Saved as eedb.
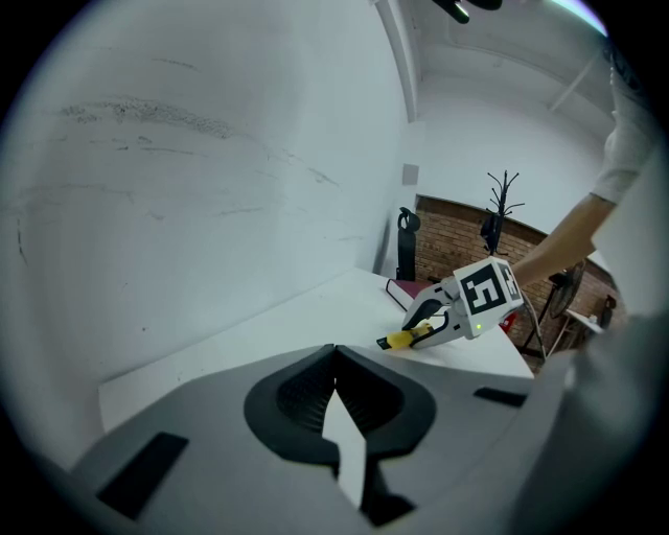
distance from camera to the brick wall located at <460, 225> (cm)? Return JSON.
{"estimate_cm": 147}
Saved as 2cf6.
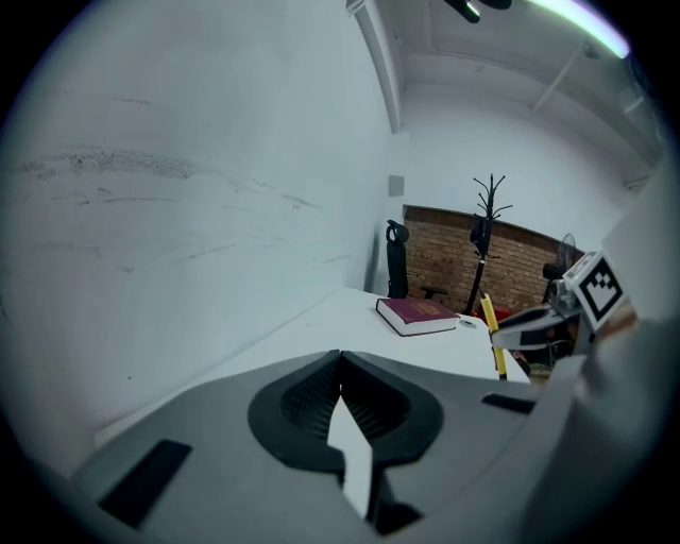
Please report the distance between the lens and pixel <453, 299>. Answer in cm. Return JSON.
{"estimate_cm": 168}
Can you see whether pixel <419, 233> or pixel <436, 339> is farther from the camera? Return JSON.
{"estimate": "pixel <419, 233>"}
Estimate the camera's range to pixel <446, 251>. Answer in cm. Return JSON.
{"estimate_cm": 163}
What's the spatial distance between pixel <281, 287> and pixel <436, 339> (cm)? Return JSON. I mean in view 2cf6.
{"estimate_cm": 42}
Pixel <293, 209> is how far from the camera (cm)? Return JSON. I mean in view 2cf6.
{"estimate_cm": 33}
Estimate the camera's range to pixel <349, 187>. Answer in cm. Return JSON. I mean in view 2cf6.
{"estimate_cm": 58}
